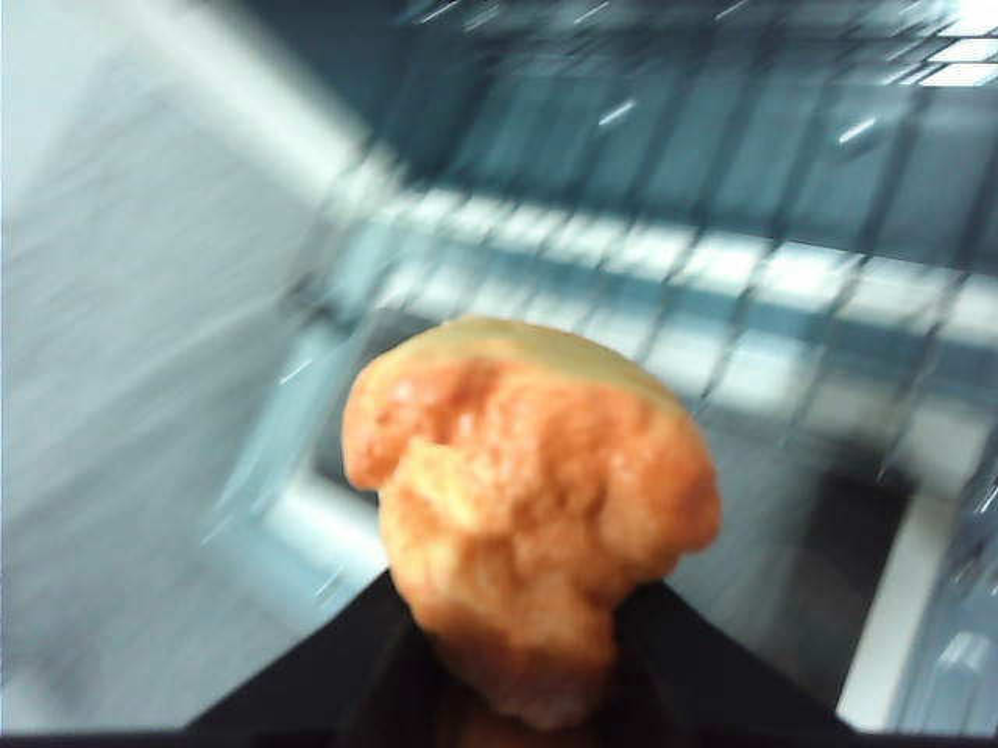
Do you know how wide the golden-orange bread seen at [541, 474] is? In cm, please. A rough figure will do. Around 4 cm.
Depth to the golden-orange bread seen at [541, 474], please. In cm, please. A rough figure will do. Around 8 cm.
